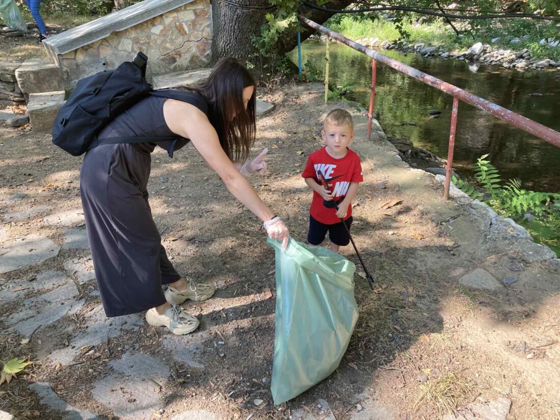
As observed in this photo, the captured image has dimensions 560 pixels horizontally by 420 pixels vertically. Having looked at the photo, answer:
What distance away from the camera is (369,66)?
1191 cm

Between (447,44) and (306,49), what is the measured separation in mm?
4967

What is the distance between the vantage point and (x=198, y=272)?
112 inches

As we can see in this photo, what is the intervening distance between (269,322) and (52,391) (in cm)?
109

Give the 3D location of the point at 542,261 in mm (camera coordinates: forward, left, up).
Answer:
(2740, -1661, -328)

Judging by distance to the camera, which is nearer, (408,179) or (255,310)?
(255,310)

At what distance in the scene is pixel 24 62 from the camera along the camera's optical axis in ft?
19.8

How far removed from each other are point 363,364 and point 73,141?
1675 mm

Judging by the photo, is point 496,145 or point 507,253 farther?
point 496,145

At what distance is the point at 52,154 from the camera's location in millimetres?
4766

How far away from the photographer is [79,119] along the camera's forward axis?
1812 mm

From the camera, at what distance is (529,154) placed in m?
7.19

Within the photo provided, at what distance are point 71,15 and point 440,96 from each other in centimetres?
947

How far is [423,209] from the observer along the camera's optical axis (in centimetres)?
345

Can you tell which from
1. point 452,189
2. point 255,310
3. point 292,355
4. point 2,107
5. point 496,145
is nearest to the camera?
point 292,355

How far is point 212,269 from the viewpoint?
9.43 ft

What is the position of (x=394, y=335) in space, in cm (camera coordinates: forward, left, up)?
(226, -60, -66)

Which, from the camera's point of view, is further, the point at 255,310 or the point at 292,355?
the point at 255,310

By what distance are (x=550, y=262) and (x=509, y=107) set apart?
24.1ft

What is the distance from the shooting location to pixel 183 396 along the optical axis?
77.6 inches

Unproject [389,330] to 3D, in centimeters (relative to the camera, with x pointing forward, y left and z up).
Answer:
(229, -58, -64)

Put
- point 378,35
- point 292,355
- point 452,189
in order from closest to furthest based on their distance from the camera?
1. point 292,355
2. point 452,189
3. point 378,35

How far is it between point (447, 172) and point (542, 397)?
1.82m
